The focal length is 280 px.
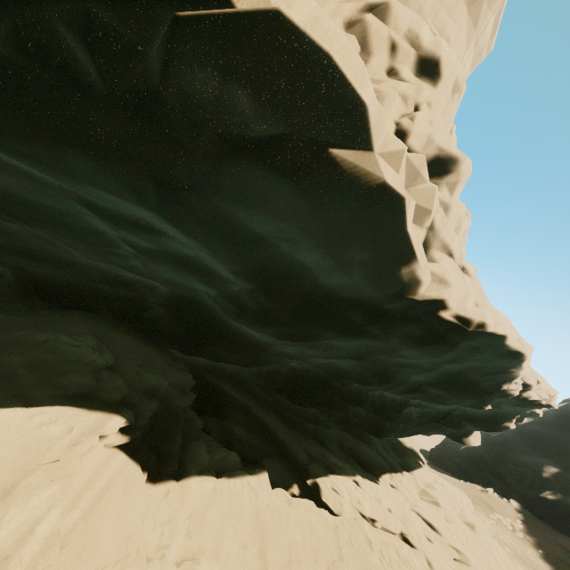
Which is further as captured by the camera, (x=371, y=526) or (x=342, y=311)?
(x=371, y=526)

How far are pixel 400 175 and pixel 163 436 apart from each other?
7.68 m

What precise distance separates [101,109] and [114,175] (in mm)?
750

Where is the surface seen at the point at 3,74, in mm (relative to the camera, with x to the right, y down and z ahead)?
(-2191, -1637, 2215)

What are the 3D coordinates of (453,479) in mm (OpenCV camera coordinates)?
(24169, 27867, 40812)

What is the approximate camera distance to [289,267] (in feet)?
18.6

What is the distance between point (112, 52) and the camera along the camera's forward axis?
7.60 ft

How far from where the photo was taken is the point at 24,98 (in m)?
2.36

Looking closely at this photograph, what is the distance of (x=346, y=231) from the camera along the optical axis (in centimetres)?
418

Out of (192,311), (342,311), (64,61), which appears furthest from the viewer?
(192,311)

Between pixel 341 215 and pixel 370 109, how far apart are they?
1.45 metres

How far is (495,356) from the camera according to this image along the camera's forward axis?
27.0 ft

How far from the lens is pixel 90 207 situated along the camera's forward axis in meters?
4.13

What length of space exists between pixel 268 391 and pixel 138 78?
1445 centimetres

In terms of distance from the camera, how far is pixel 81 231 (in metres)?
5.31

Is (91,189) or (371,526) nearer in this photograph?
(91,189)

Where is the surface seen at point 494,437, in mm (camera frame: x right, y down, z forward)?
(35808, 26077, 48656)

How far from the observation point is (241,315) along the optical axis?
24.6 feet

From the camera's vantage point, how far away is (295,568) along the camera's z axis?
6133 millimetres

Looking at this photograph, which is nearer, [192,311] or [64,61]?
[64,61]

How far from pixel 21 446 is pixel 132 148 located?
4.71 meters

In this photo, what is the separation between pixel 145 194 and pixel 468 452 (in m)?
61.8

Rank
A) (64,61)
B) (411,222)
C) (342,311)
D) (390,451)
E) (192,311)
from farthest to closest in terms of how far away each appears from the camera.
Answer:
(390,451)
(192,311)
(342,311)
(411,222)
(64,61)
